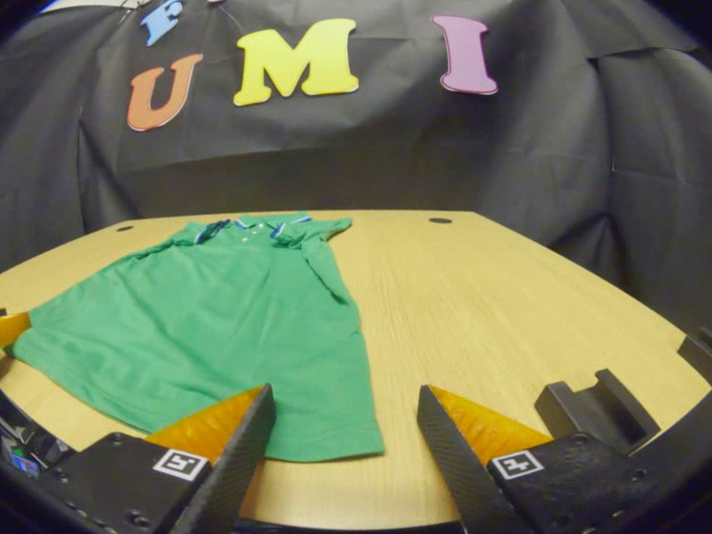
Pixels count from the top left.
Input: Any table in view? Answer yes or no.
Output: Yes.
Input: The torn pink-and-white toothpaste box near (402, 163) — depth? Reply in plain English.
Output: I don't see any torn pink-and-white toothpaste box in this image.
